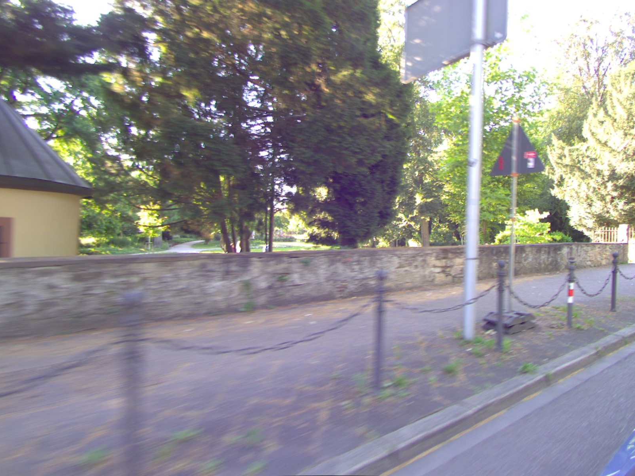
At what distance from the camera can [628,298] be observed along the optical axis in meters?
7.91

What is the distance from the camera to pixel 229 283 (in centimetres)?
604

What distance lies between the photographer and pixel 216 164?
7.25 m

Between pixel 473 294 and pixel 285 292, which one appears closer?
pixel 285 292

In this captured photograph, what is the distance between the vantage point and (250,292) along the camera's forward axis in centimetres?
625

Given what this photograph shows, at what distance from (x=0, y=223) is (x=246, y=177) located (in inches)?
192

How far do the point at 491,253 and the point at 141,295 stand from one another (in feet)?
28.0

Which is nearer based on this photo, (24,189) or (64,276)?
(64,276)

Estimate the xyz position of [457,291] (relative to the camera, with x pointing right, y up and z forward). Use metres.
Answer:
(2.92, -1.07, 8.11)

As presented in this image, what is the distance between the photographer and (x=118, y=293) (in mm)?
5201

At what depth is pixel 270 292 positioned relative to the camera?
6458 mm

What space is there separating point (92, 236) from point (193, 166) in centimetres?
4376

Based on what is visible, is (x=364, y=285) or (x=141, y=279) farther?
(x=364, y=285)

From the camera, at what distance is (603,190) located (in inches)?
818

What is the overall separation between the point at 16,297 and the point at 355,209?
749 centimetres

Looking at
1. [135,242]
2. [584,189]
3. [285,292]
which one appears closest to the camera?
[285,292]

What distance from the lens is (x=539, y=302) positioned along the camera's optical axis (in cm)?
740

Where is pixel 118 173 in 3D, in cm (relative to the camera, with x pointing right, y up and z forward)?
(-933, 292, 1874)

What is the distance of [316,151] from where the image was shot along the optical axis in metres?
7.86

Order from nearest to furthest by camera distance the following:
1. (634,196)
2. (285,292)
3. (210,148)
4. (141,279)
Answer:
1. (141,279)
2. (285,292)
3. (210,148)
4. (634,196)

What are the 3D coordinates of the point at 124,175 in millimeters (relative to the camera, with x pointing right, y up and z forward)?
(-9061, 2840, 18793)

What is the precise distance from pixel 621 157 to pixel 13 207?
25420mm

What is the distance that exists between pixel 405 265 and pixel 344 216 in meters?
2.51
